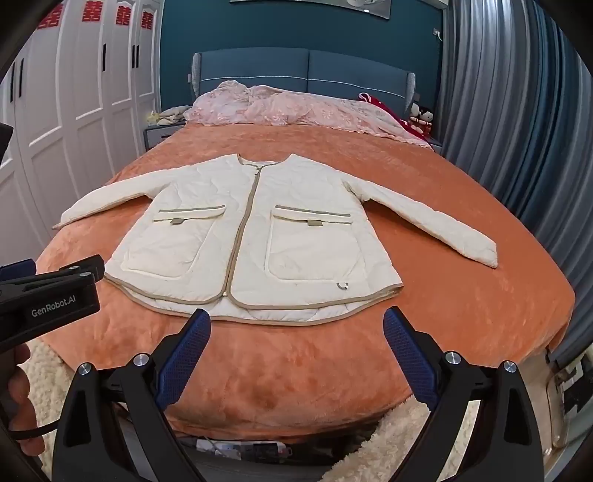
proximity winner the point at column 385, row 253 vs the point at column 133, row 367	point at column 133, row 367
nearest to cam (the point at column 268, row 75|the point at column 285, row 224)	point at column 285, row 224
depth excess of the point at column 131, row 119 over the point at column 190, row 247 (millimetres)	921
distance from camera to the point at column 322, row 165 (millimetres)	649
